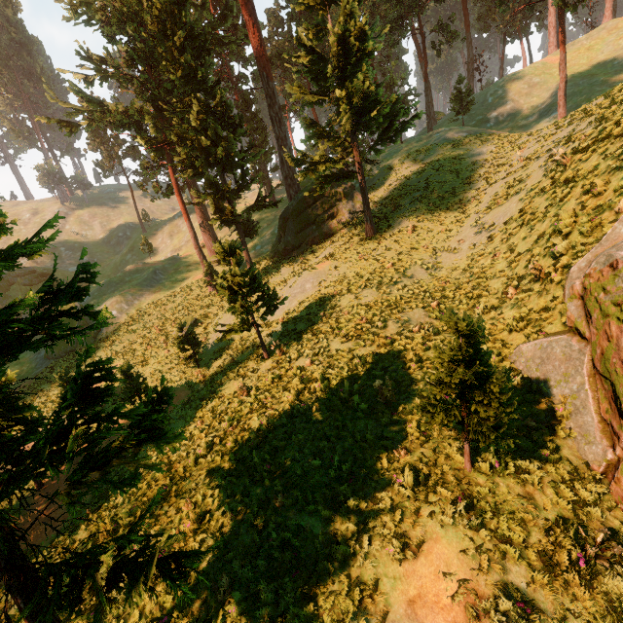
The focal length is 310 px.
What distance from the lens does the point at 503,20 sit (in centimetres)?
5147

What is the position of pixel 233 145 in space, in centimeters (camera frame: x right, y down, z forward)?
(-621, -1315, 2469)

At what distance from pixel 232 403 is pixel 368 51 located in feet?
67.1

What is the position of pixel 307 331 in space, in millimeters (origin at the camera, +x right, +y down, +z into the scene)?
(-227, 1033, 16125)

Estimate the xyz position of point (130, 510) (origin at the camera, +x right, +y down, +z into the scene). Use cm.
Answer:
(-610, 672, 1052)

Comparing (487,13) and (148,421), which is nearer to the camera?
(148,421)

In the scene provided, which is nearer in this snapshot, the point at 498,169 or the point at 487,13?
the point at 498,169

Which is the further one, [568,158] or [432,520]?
[568,158]

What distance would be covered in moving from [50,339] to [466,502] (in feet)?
25.8

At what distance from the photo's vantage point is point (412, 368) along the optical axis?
10000 mm

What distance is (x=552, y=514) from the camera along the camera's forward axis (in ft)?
19.2

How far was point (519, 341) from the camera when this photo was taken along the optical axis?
9.64 m

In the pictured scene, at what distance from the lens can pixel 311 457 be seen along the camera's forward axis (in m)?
8.49

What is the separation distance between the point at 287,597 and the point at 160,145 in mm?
32295

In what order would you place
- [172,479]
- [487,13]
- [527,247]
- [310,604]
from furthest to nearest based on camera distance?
[487,13] → [527,247] → [172,479] → [310,604]

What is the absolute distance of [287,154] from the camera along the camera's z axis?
65.4ft

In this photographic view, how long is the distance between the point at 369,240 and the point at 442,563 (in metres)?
19.7

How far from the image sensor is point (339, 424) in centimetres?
902

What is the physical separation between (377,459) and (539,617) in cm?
360

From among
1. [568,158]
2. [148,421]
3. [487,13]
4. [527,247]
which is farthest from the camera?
[487,13]

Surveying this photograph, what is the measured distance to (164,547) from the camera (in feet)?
14.6

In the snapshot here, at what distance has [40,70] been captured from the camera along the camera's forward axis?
6831 cm

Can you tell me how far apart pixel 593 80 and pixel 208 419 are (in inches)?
2055
